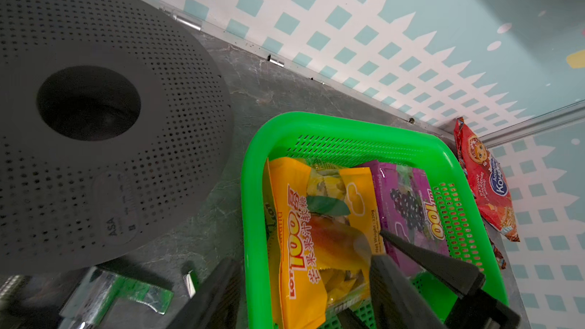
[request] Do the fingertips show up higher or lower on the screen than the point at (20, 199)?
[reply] lower
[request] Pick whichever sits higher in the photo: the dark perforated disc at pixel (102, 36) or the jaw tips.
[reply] the dark perforated disc at pixel (102, 36)
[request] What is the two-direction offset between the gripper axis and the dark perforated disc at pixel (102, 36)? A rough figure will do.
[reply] left 16cm, up 7cm
